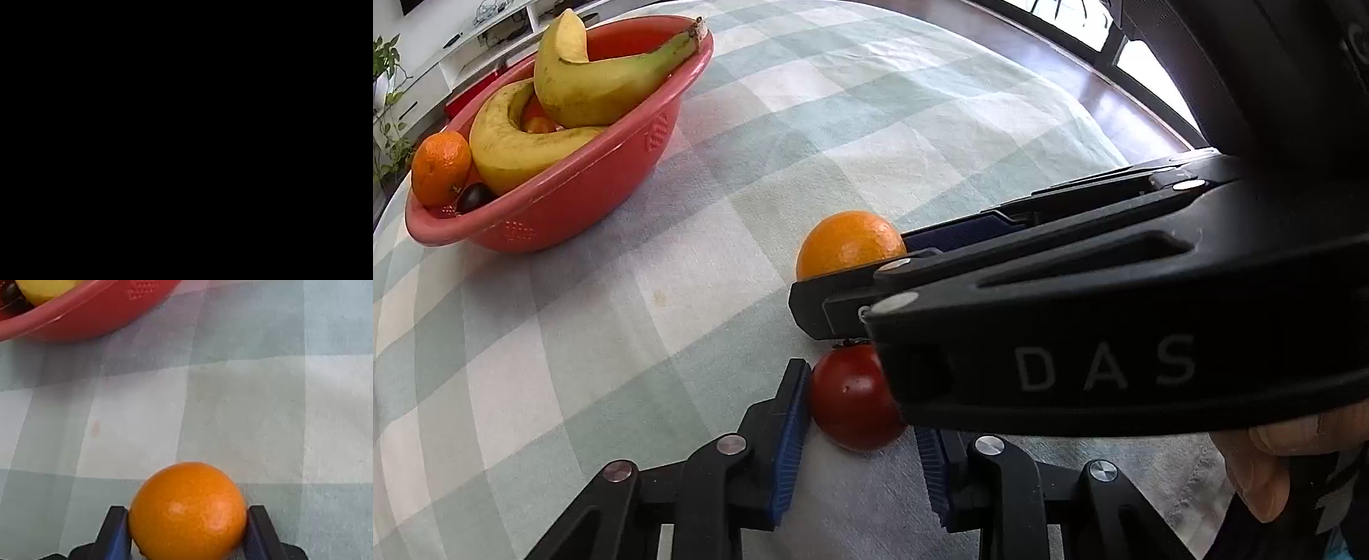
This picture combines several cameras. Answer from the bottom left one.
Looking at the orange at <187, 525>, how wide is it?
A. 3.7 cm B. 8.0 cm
A.

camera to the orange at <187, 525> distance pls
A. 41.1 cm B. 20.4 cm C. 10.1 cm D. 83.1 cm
C.

